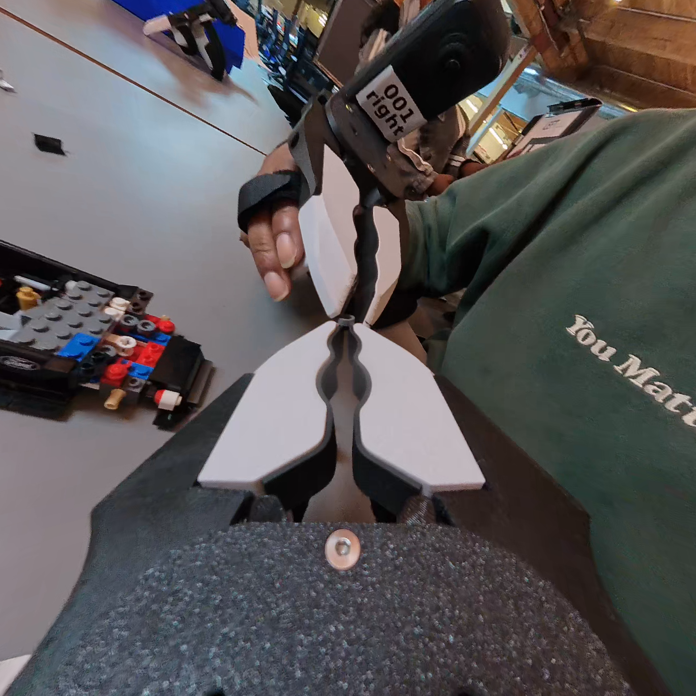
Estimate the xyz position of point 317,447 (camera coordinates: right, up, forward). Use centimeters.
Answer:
(-0.7, -2.4, 7.0)

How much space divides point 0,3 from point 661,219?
0.723 m

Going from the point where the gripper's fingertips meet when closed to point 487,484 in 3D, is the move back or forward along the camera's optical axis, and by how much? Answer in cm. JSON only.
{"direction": "back", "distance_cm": 8.0}

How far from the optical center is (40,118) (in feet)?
0.816

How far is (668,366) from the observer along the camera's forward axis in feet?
0.683

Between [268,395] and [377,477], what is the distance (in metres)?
0.038

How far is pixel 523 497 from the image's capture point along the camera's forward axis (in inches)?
2.41

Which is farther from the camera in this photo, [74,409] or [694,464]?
[694,464]

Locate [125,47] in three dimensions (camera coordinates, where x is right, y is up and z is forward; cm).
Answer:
(-36.0, 48.7, 47.4)

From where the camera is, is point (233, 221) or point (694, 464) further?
point (233, 221)

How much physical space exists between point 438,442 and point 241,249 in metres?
0.281

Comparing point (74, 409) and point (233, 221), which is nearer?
point (74, 409)

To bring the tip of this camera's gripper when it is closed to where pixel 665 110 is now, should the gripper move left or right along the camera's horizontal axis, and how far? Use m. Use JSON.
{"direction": "right", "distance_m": 0.304}

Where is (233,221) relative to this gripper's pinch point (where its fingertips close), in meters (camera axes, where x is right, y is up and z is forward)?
(-0.123, 0.127, 0.173)

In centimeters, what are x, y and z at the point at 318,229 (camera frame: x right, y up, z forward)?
(-1.3, 5.4, 13.3)

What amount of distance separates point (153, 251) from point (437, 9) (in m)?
0.227

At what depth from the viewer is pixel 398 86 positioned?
0.172 metres

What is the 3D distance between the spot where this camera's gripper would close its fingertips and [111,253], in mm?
180

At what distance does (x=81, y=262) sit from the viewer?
0.184m

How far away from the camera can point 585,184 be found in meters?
0.293

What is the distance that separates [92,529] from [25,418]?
0.186ft

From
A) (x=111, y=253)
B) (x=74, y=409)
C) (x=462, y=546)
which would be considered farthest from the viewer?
(x=111, y=253)

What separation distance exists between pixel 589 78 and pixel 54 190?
723.9 cm

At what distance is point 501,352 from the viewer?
0.285 meters

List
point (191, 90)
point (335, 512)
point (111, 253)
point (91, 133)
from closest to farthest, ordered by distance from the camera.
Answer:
point (335, 512)
point (111, 253)
point (91, 133)
point (191, 90)

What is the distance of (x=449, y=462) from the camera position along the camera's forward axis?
68 millimetres

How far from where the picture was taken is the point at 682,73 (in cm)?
351.9
